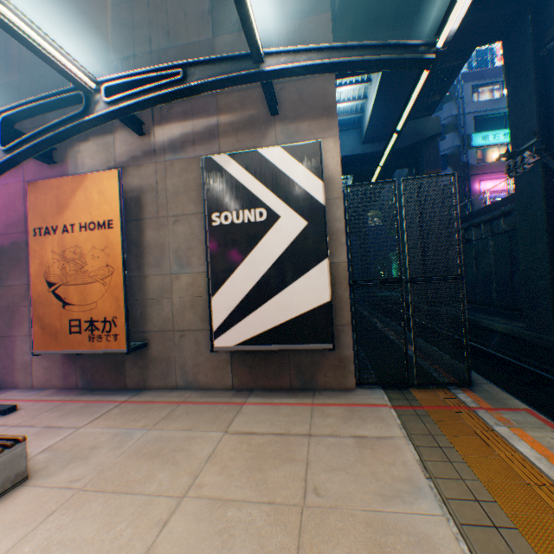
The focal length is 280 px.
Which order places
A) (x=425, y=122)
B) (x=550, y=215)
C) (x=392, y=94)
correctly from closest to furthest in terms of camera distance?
1. (x=550, y=215)
2. (x=392, y=94)
3. (x=425, y=122)

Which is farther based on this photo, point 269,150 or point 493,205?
point 493,205

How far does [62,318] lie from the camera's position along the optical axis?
6.84 metres

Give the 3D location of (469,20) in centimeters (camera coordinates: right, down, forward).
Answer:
(753, -1004, 1084)

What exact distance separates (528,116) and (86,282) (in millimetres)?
16250

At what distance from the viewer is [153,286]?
7.38m

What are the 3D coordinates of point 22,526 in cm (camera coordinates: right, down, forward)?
(-289, 284, 315)

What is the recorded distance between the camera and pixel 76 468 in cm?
415

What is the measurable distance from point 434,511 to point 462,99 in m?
34.4

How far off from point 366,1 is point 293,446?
14.8 meters

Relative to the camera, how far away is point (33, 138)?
624 cm

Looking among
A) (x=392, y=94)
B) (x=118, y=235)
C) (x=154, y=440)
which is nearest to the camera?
(x=154, y=440)

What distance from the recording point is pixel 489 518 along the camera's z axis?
2928 millimetres

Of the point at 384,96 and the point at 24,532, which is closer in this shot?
the point at 24,532

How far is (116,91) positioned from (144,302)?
4.92 meters

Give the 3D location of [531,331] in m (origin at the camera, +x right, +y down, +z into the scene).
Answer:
(10.39, 2.24, 11.29)

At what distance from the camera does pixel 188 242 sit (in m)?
7.23

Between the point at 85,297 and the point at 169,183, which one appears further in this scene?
the point at 169,183

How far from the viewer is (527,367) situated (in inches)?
385

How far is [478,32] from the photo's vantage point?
11414 mm

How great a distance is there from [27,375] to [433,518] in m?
10.2

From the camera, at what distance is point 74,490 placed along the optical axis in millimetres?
3693

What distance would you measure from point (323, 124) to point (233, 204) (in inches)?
118
